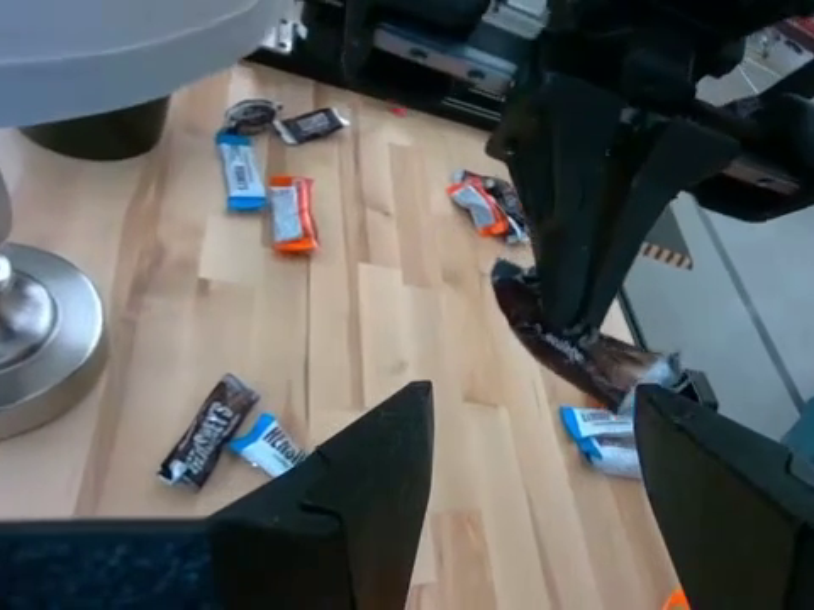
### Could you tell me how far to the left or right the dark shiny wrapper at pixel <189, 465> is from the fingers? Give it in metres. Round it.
From here, 0.20 m to the left.

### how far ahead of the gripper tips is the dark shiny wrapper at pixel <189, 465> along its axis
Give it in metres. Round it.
Still 0.19 m.

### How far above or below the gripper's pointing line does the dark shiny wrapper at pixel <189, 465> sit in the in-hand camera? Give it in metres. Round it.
Nudge it 0.15 m down.

